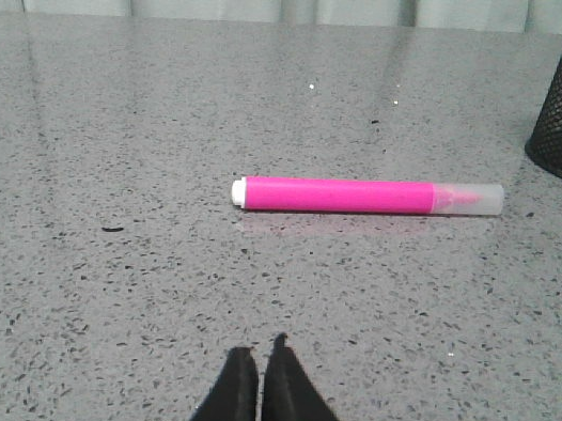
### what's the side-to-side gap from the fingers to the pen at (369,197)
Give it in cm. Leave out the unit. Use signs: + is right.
5

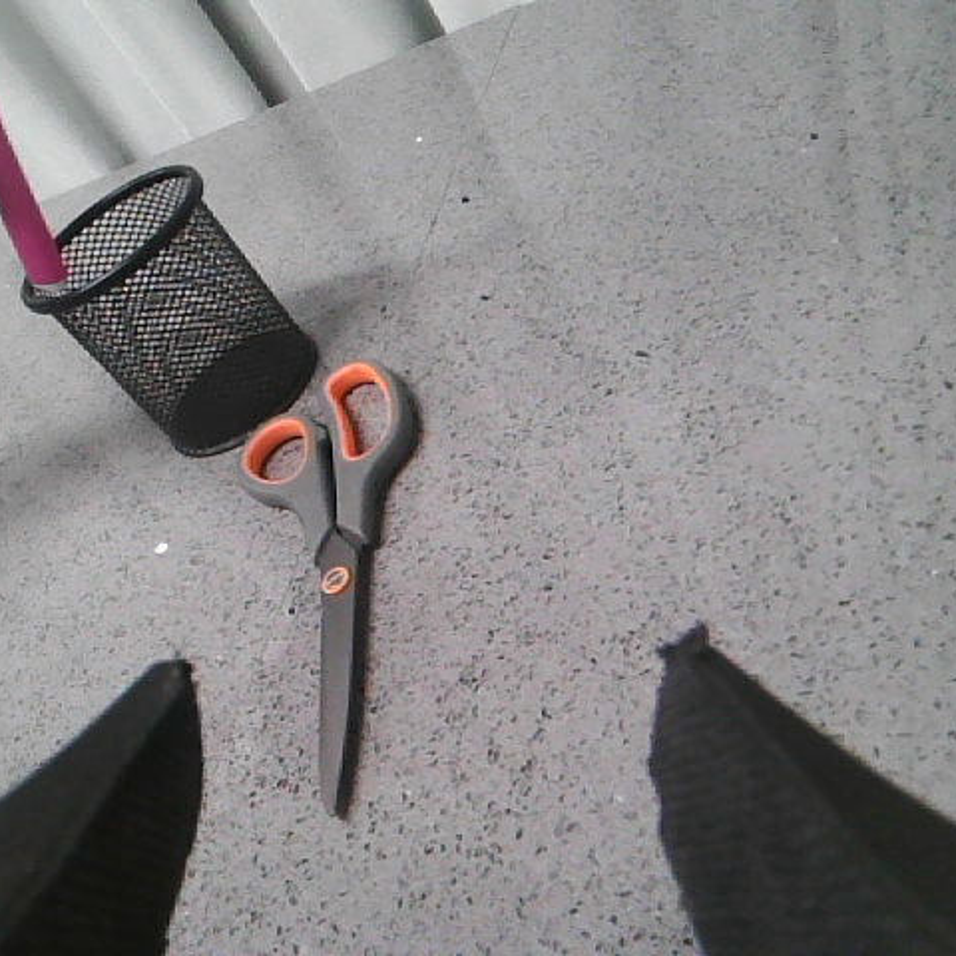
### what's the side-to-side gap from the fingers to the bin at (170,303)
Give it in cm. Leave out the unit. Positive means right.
-10

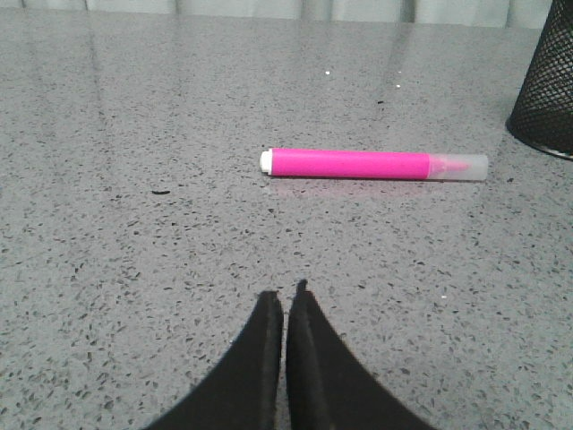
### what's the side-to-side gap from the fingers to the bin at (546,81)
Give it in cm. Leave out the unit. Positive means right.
18

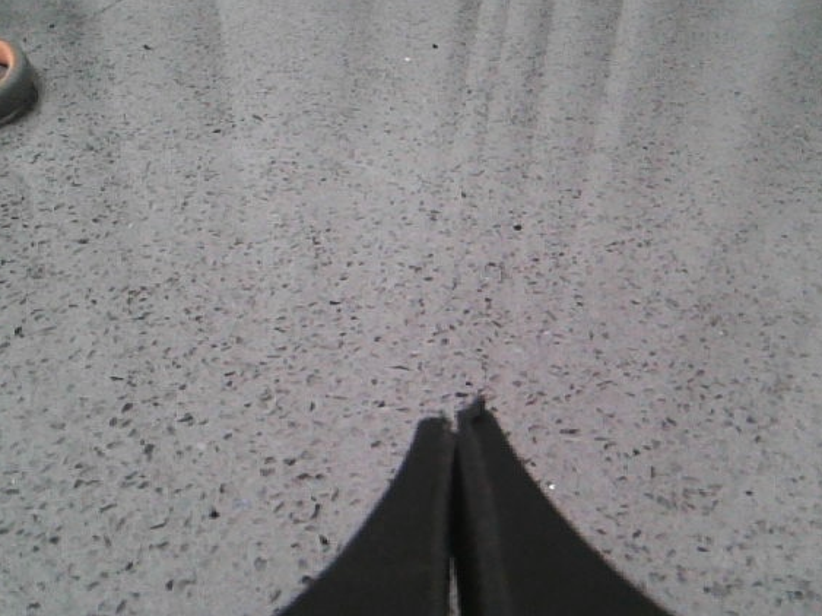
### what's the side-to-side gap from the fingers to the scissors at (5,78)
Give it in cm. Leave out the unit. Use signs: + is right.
-18

